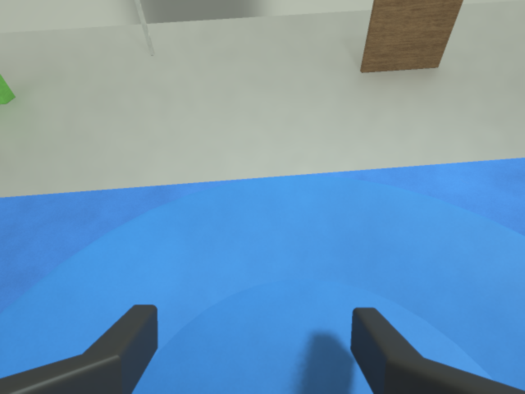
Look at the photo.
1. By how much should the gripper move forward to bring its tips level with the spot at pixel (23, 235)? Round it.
7cm
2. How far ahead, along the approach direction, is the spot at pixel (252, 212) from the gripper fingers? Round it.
5cm
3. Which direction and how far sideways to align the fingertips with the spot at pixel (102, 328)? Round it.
left: 6cm
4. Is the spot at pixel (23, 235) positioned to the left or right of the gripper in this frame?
left
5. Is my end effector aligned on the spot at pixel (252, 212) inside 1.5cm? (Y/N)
N
